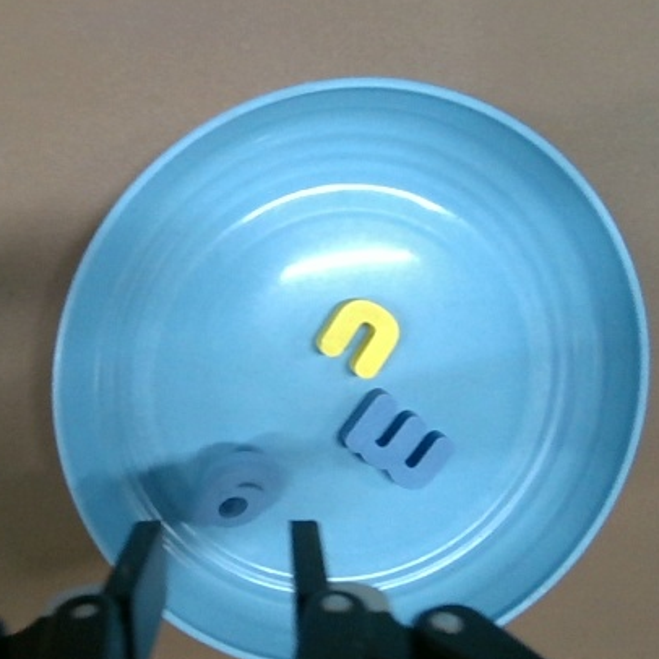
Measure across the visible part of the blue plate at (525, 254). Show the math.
Actual size ≈ 19.5 cm
Edges: (56, 423), (644, 306)
Size in the image = √((644 − 56)² + (423 − 306)²) = 600 px
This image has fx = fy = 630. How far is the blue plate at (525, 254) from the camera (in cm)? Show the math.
Depth = focal length × actual size ÷ size in the image = 630 × 19.5 ÷ 600 = 20.5 cm
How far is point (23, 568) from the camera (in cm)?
22.2
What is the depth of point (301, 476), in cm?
22.6
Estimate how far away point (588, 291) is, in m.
0.219
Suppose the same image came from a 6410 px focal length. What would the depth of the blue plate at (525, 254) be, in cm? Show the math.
Depth = focal length × actual size ÷ size in the image = 6410 × 19.5 ÷ 600 = 208.3 cm
